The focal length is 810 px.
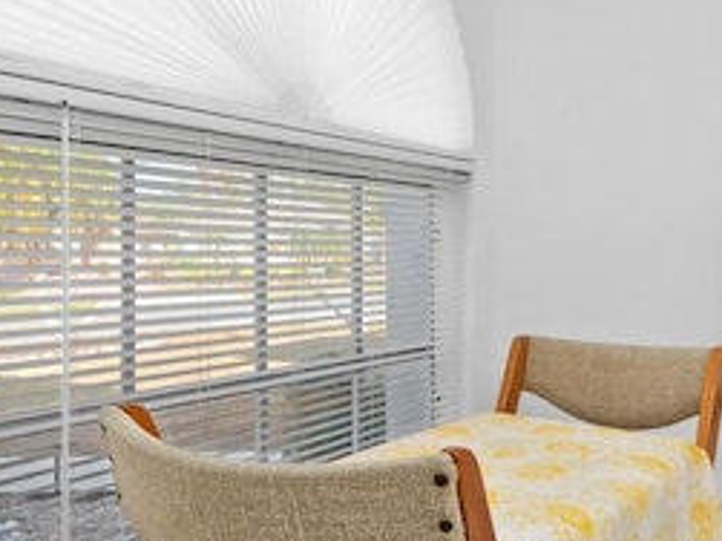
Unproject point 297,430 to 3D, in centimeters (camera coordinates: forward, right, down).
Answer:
(192, -13, 37)

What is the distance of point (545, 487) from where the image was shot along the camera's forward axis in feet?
4.04

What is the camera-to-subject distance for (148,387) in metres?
1.61

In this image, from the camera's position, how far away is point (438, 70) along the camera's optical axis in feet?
7.92

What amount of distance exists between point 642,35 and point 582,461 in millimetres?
1646

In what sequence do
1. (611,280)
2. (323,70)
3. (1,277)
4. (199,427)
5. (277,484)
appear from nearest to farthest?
(277,484), (1,277), (199,427), (323,70), (611,280)

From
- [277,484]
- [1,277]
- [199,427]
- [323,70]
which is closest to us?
[277,484]

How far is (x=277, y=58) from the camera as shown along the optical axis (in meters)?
1.91

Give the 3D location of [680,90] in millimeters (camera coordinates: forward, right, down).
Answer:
(2472, 989, -565)

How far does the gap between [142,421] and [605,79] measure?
1871 millimetres

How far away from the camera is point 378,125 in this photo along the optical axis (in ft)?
7.14

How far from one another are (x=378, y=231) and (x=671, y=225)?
36.7 inches

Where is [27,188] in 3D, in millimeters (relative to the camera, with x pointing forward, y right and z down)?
(1467, -483, -110)

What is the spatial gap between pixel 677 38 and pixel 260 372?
164cm

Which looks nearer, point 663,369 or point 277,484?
point 277,484

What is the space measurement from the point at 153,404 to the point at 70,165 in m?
0.42

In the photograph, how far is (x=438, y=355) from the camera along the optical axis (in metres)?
2.39

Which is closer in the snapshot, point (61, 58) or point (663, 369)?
point (61, 58)

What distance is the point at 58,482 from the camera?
144 centimetres

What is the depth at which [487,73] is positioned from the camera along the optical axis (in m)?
2.55

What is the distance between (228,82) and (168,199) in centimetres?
28

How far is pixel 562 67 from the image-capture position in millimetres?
2590

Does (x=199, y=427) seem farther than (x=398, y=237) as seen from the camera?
No
